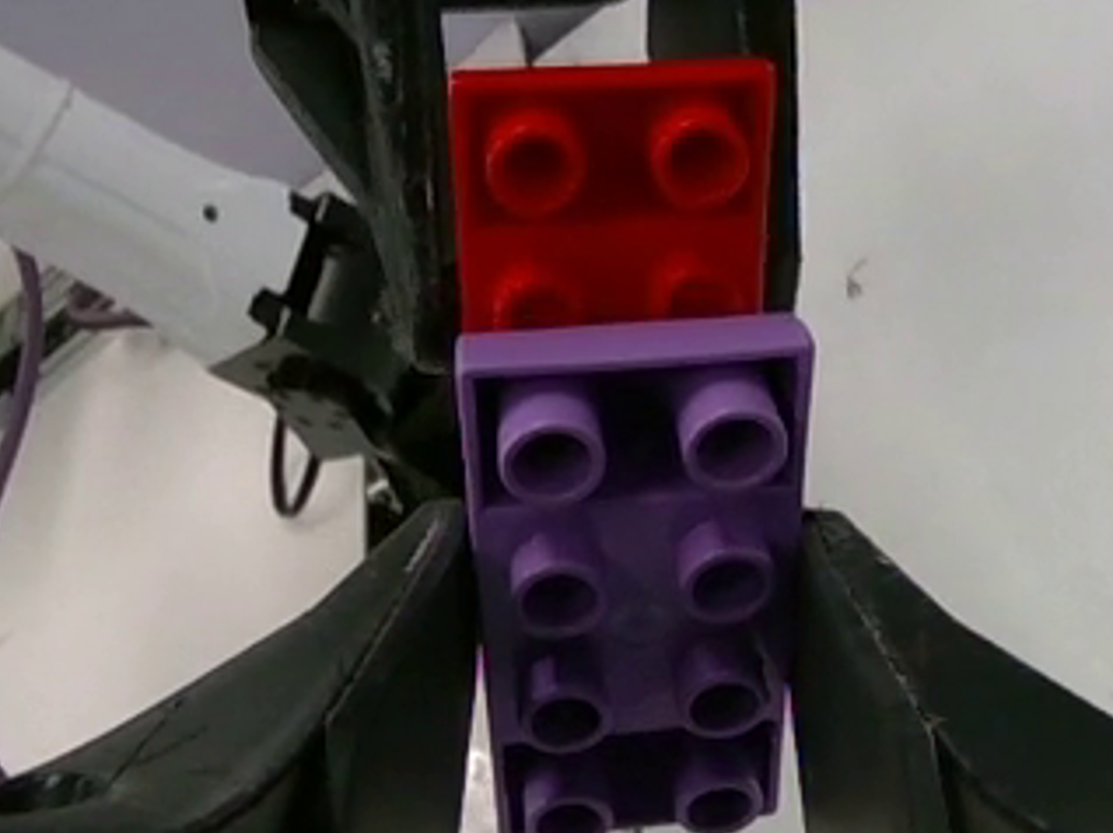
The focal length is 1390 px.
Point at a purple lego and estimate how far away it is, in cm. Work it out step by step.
Location: (631, 449)
Opposite edges: (484, 595), (788, 572)
Size in pixels = sqrt((788 - 484)^2 + (595 - 572)^2) = 305 px
Physical size: about 2.9 cm
Distance = focal length * physical size / size in pixels = 1390 * 2.9 / 305 = 13.2 cm
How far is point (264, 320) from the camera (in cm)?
51.6
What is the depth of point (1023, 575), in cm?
43.8
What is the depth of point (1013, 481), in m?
0.46
